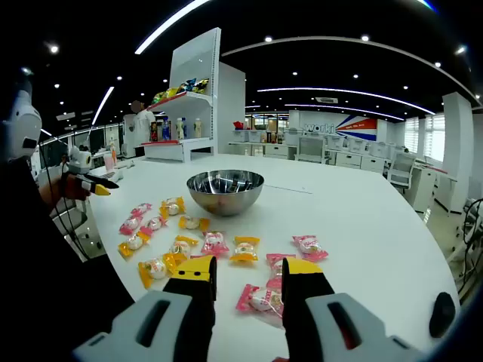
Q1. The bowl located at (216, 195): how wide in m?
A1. 0.155 m.

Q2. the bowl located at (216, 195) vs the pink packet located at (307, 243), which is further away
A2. The bowl.

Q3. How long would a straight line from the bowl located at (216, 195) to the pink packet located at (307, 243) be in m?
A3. 0.203 m.

